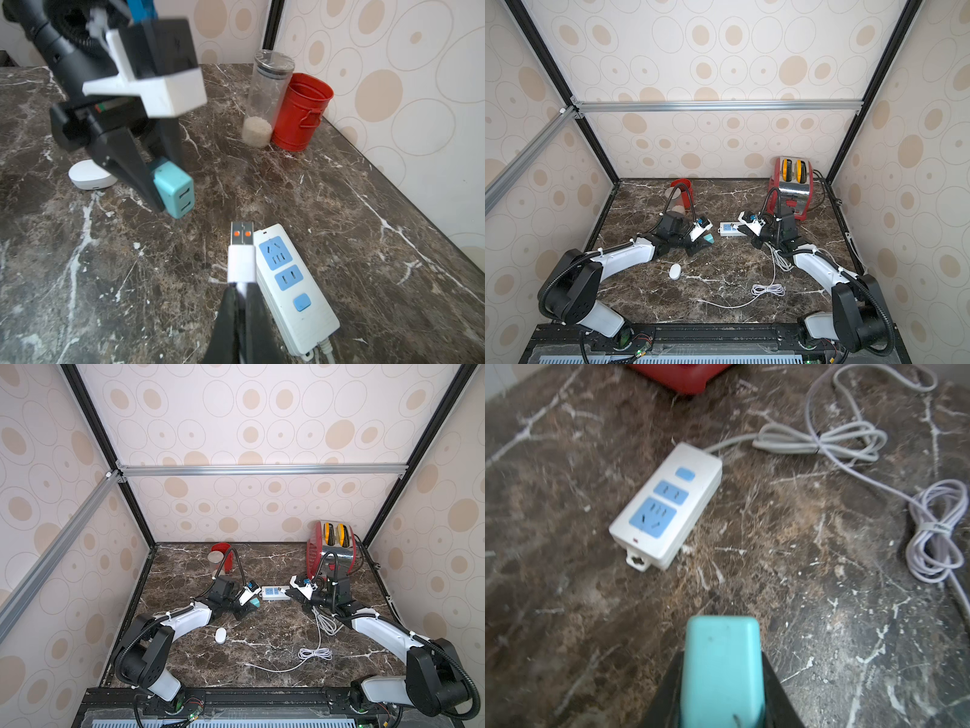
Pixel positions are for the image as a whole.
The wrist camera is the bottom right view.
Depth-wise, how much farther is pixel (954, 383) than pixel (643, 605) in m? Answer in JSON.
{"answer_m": 0.217}
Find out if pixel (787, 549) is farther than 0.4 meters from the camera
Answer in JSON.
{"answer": false}
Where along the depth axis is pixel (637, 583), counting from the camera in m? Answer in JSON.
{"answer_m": 0.195}
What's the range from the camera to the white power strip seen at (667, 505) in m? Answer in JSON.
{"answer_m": 0.197}
